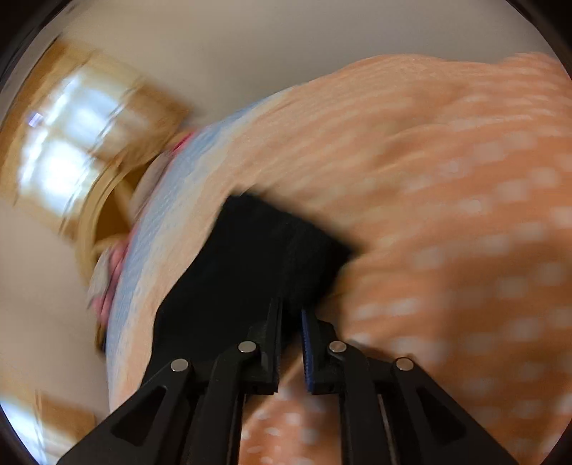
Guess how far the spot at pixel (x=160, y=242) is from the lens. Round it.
0.51 m
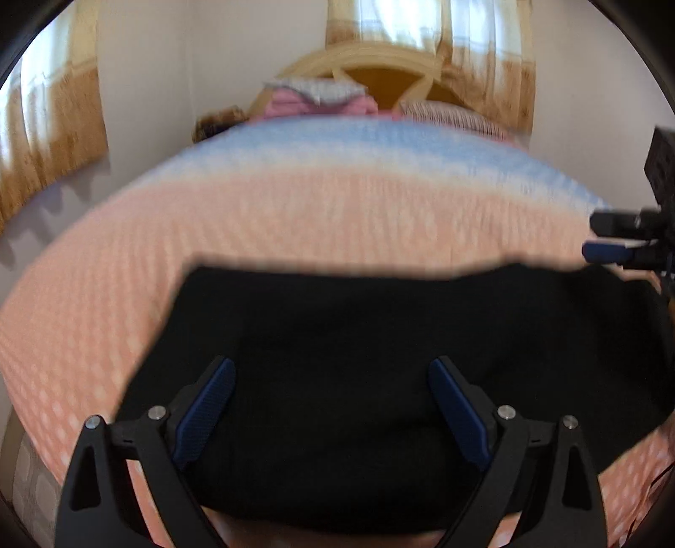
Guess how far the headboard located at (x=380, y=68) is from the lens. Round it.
1.18 m
